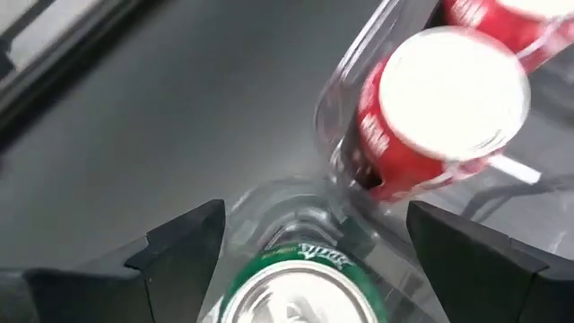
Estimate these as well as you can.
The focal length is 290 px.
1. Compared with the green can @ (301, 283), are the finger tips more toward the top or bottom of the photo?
top
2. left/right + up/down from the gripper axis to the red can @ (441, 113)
right 5 centimetres and up 4 centimetres
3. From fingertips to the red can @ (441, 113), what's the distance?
approx. 6 centimetres
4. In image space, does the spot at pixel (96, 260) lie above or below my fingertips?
below
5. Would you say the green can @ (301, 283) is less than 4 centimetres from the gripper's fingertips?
yep
